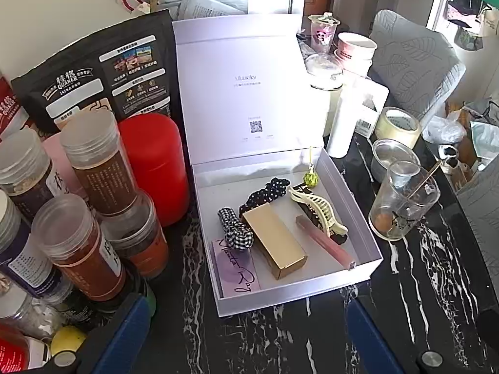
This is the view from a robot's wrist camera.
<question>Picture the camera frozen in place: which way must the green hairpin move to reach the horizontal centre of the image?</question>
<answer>left</answer>
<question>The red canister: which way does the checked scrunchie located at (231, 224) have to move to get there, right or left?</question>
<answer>left</answer>
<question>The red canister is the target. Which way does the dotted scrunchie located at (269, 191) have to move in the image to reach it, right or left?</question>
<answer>left</answer>
